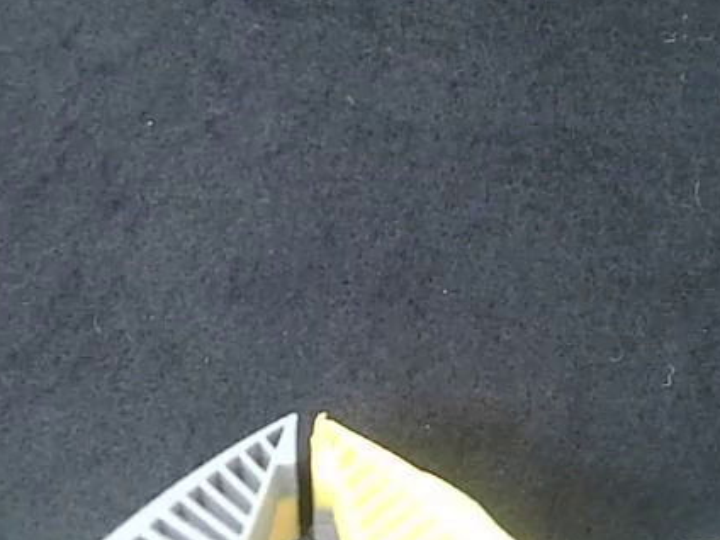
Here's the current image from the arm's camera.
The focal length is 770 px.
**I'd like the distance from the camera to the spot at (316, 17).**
7.1 inches

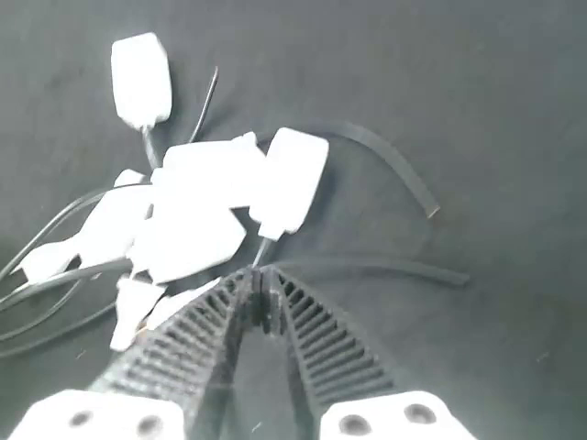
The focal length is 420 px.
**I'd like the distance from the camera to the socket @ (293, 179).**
8.6 inches

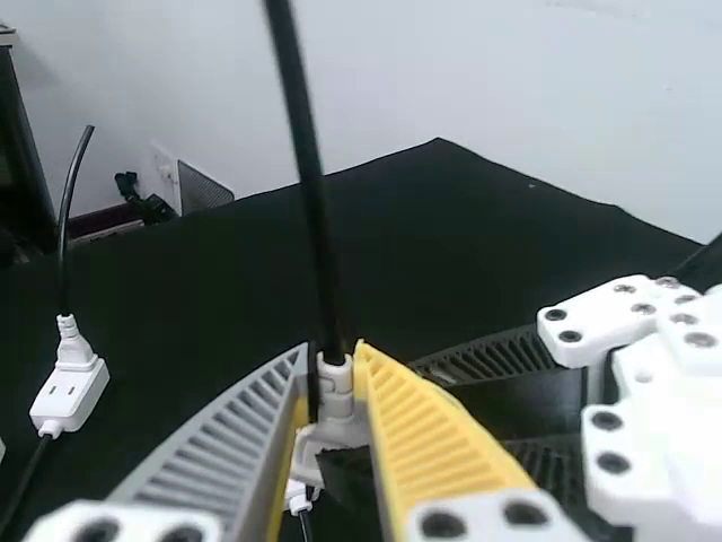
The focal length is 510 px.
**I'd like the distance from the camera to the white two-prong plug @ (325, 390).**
4.8 inches

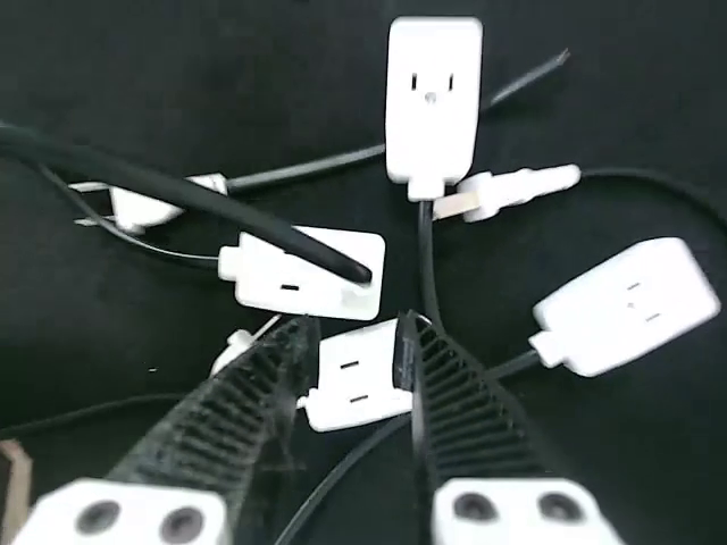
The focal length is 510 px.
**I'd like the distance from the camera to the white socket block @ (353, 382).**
6.7 inches

